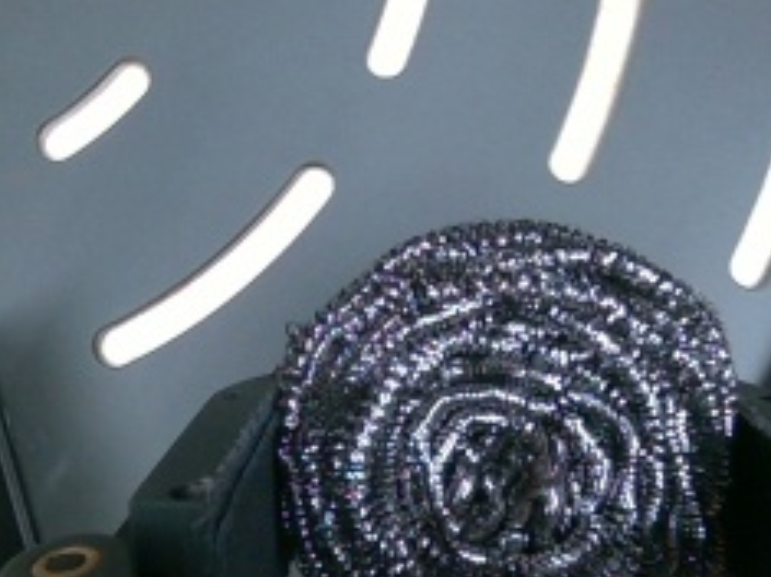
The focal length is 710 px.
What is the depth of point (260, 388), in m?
0.092
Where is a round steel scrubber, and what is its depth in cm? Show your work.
Position in the image: (510, 372)
Opposite edges: (280, 447), (725, 468)
Apparent span = √((725 − 280)² + (468 − 447)²) = 445 px
Actual span ≈ 5.4 cm
Depth = focal length × actual span / apparent span = 710 × 5.4 / 445 = 8.6 cm
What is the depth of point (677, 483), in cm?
8.4
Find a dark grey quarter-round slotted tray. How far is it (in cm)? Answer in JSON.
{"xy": [83, 231], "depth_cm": 13.9}
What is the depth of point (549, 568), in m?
0.083
